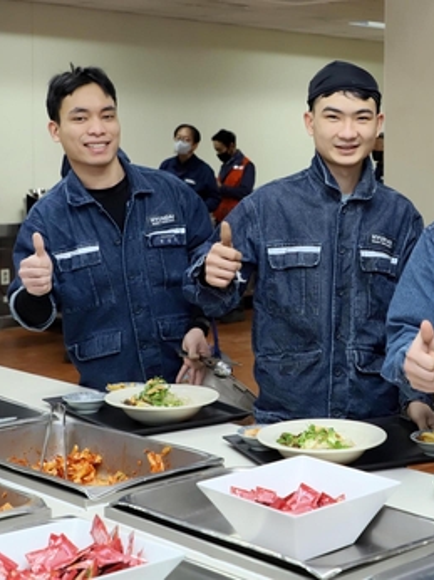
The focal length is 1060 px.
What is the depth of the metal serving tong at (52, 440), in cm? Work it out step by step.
Edge pixels: (58, 402), (58, 477)
Physical size ≈ 18.0 cm
Size in the image = 477 − 402 = 75 px
Distance = focal length × physical size ÷ size in the image = 1060 × 18.0 ÷ 75 = 254.4 cm
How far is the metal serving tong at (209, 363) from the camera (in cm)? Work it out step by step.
Edge pixels: (179, 349), (233, 376)
Physical size ≈ 17.5 cm
Size in the image = √((233 − 179)² + (376 − 349)²) = 60 px
Distance = focal length × physical size ÷ size in the image = 1060 × 17.5 ÷ 60 = 309.2 cm
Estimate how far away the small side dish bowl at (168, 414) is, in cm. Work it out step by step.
Edge pixels: (104, 401), (219, 395)
Physical size ≈ 28.9 cm
Size in the image = √((219 − 104)² + (401 − 395)²) = 115 px
Distance = focal length × physical size ÷ size in the image = 1060 × 28.9 ÷ 115 = 266.4 cm
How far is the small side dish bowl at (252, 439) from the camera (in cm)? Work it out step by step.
Edge pixels: (249, 425), (258, 451)
Physical size ≈ 6.3 cm
Size in the image = √((258 − 249)² + (451 − 425)²) = 28 px
Distance = focal length × physical size ÷ size in the image = 1060 × 6.3 ÷ 28 = 238.5 cm
